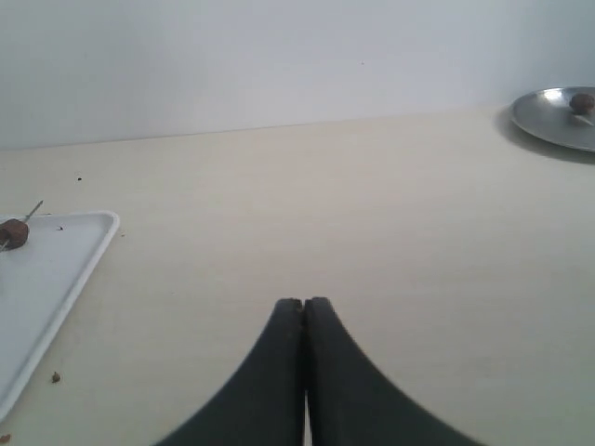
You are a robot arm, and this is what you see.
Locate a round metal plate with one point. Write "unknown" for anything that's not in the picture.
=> (x=557, y=115)
